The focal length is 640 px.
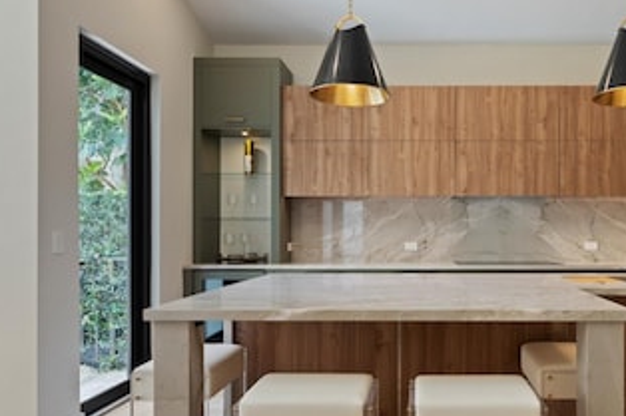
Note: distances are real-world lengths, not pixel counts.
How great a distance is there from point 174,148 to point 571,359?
3407 millimetres

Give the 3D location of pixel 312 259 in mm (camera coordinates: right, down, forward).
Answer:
(13, 445, 5575)

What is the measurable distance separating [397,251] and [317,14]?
2.04 metres

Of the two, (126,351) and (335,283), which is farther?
(126,351)

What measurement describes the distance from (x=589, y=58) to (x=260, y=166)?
2910mm

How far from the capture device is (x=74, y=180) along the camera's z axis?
3.56 meters

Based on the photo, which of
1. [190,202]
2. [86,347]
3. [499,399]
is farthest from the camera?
[190,202]

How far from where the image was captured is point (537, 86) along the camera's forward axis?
4.95m

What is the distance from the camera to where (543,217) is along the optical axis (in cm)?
529

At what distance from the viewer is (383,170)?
16.8ft

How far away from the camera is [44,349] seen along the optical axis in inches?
130

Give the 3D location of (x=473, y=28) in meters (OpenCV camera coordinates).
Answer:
(1.31, -1.47, 5.12)

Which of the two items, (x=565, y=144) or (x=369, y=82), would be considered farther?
(x=565, y=144)

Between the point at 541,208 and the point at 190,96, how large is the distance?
301 cm

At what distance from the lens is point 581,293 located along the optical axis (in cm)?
237

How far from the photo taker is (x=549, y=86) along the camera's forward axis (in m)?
4.93

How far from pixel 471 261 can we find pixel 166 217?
243 centimetres

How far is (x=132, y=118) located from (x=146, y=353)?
161 cm

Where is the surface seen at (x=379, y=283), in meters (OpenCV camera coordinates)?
(0.30, 0.34, 2.85)

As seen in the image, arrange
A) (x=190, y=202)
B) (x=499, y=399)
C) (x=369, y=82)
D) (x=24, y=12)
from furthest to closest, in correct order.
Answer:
(x=190, y=202)
(x=24, y=12)
(x=369, y=82)
(x=499, y=399)

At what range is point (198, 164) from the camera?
5267mm

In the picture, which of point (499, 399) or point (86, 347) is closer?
point (499, 399)

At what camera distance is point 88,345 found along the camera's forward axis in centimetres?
422
